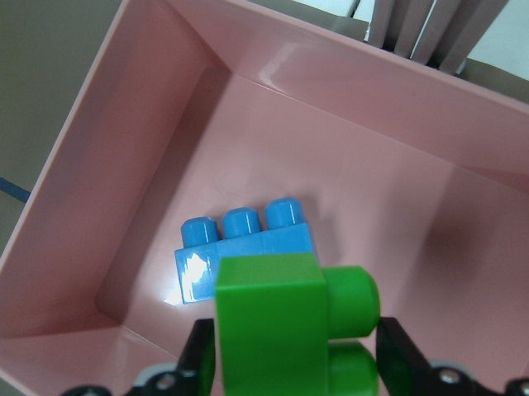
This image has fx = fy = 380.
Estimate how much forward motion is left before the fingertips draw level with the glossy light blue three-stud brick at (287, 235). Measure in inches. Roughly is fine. 4
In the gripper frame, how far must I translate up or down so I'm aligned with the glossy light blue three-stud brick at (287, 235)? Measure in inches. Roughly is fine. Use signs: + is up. 1
